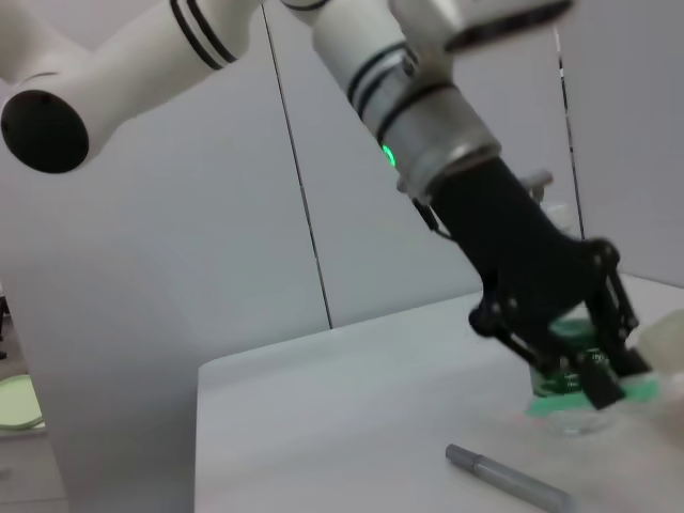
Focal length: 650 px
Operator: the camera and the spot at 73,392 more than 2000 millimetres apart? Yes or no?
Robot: no
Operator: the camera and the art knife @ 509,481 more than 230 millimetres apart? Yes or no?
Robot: yes
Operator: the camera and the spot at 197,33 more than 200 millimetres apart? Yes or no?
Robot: yes
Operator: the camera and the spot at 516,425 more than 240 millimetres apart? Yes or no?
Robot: yes
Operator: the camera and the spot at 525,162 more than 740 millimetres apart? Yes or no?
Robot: yes
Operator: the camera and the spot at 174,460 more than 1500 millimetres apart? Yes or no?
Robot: no
